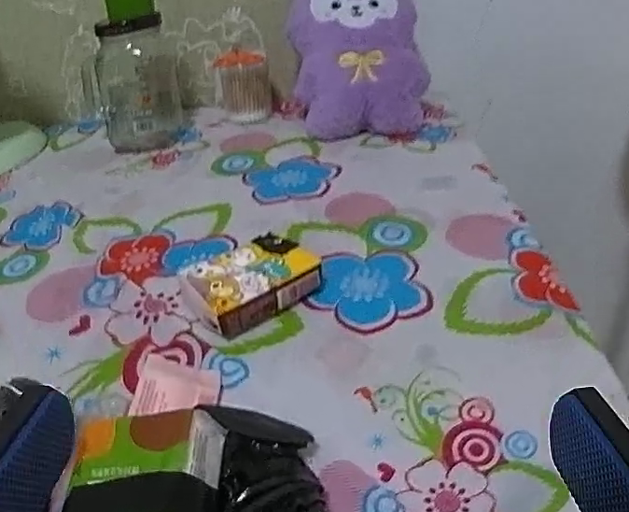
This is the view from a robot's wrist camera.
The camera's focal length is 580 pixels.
**Checking: how far is the spot at (253, 393) from my camera right now? No need to be exact. Say it as you would aloud.**
twenty-eight centimetres

**Of the two, the spot at (358, 400) and the spot at (353, 84), which one is farther back?**
the spot at (353, 84)

**Please estimate how far the spot at (619, 213) lies from the spot at (358, 400). No need to be exact. Say it as you would aloud.**
sixty-nine centimetres

**Kindly provide the distance between the spot at (277, 263) and the spot at (6, 503). No need to be exact. Say it as you would aloud.**
twenty-six centimetres

**Can you tell how far the spot at (277, 263) is from the camera? No need to be exact. Say it as you would aloud.**
thirty-four centimetres

**How far does the spot at (619, 213) lie from the point of view of this shot? No need to be exact. Say it as you would aloud.**
seventy-eight centimetres

